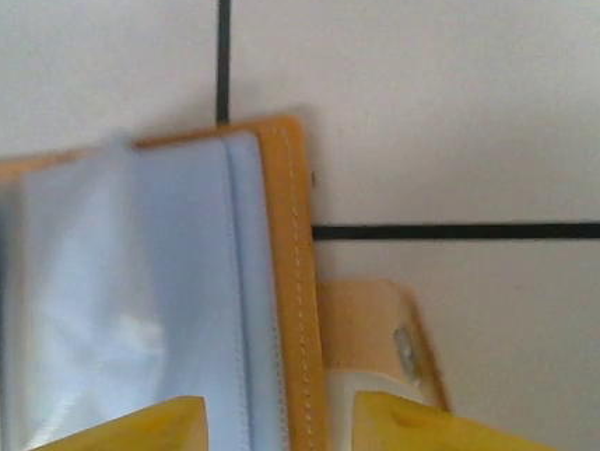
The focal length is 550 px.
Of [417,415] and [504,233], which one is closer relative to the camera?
[417,415]

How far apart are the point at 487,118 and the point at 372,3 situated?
40 millimetres

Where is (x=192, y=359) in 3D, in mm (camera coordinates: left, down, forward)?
(26, 33, 134)

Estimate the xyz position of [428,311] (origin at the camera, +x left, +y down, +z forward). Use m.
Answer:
(-0.029, 0.020, 0.128)

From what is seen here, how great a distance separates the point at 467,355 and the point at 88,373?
94mm

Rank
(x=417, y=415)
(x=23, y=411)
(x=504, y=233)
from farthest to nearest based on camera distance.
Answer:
(x=23, y=411)
(x=504, y=233)
(x=417, y=415)

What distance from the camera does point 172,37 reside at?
150mm

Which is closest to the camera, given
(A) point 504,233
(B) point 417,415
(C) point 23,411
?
(B) point 417,415

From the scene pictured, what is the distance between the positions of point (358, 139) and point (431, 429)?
76 mm

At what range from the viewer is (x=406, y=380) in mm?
125

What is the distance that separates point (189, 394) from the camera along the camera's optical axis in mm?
134

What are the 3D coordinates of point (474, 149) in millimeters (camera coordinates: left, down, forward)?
(-39, -17, 128)

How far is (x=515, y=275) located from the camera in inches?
4.87

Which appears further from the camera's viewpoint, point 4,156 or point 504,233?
point 4,156

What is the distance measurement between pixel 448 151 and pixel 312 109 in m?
0.034

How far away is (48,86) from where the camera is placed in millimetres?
159

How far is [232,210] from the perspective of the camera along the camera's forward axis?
13.5cm

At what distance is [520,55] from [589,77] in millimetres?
15

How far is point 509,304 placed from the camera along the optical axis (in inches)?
4.87

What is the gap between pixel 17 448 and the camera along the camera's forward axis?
14.5cm

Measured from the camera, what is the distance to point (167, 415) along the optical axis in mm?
81

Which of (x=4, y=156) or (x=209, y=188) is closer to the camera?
(x=209, y=188)
